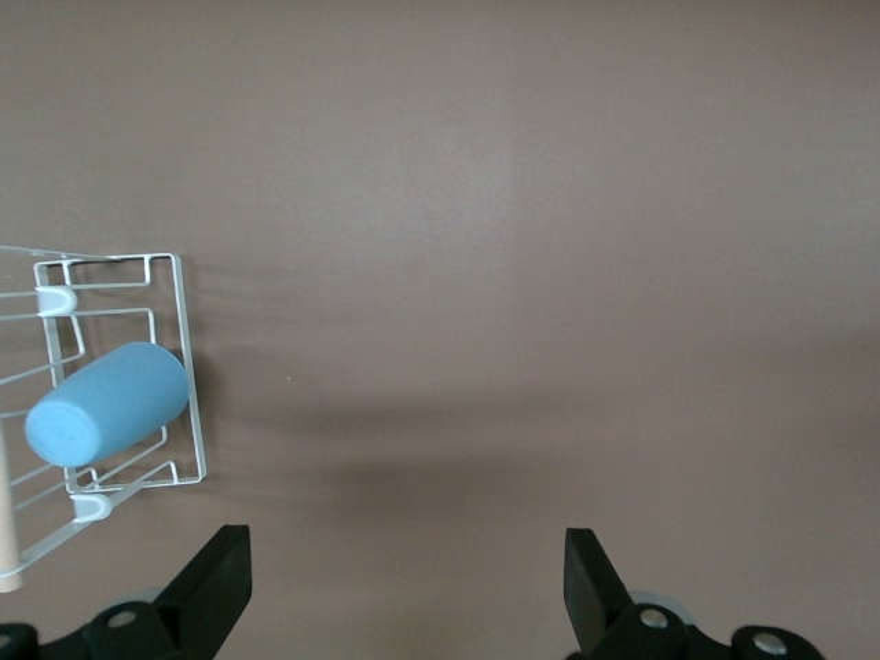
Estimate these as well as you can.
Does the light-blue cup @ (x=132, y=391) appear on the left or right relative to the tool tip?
left
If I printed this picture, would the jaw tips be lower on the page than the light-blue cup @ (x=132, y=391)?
yes
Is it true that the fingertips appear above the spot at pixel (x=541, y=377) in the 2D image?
no
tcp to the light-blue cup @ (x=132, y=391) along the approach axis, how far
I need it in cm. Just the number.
24.7
